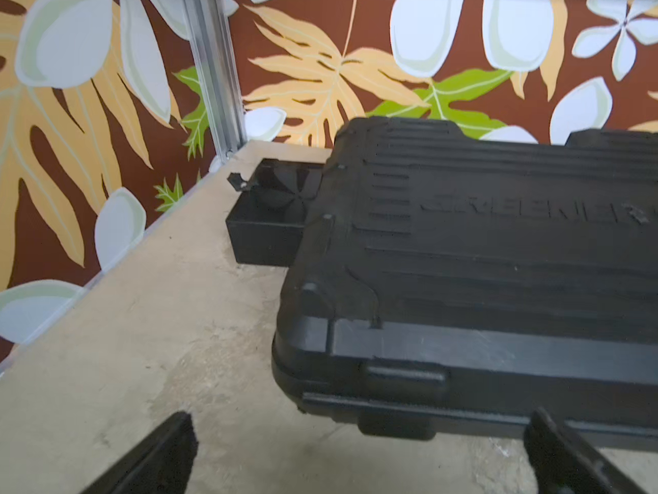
Along the gripper's pointing direction, the black case seen at (601, 278) lies ahead of the fingertips by 0.10 m.
